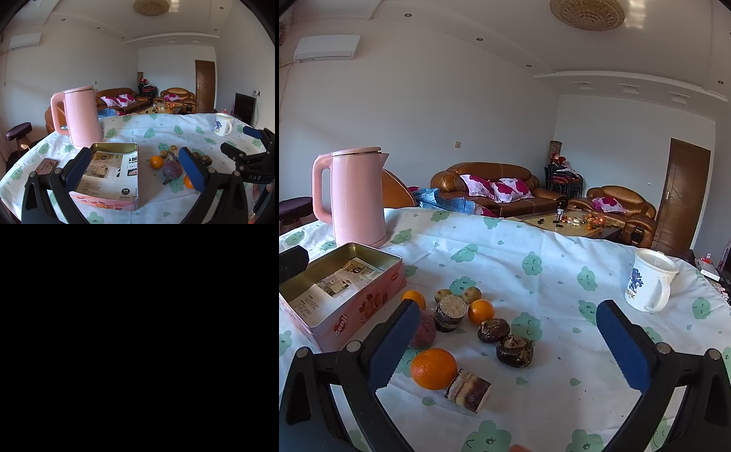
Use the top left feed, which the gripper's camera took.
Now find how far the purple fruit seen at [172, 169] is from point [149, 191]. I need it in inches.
2.8 in
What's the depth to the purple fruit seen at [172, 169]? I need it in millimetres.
206 mm
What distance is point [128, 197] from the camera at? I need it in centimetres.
17.8 cm
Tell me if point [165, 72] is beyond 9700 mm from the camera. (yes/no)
No
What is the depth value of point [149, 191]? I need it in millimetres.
193 mm
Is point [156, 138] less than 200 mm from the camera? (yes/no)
No
